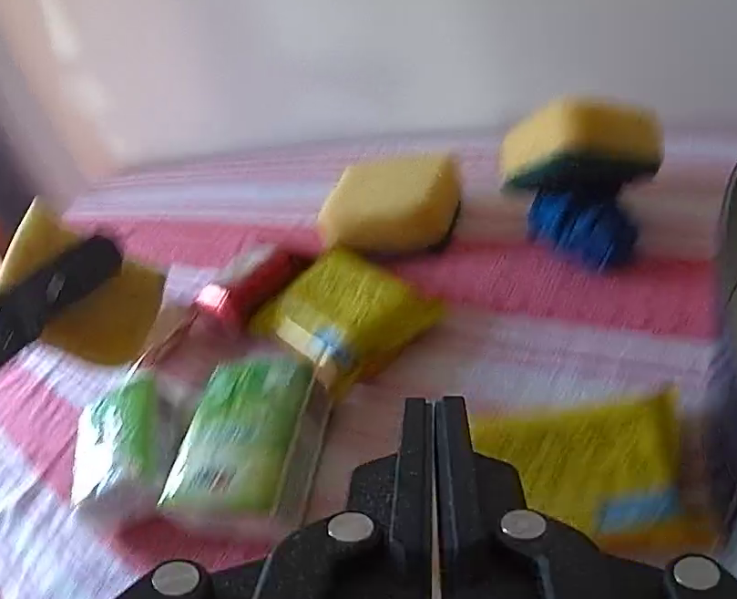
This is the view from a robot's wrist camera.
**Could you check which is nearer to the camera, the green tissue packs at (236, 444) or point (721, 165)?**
It looks like the green tissue packs at (236, 444) is nearer.

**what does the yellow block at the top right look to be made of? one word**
Sponge

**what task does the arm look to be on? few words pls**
picking up or sorting household items

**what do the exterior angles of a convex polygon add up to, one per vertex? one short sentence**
They always add up to 360 degrees.

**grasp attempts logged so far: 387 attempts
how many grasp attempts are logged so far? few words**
387 attempts

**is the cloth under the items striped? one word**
Yes

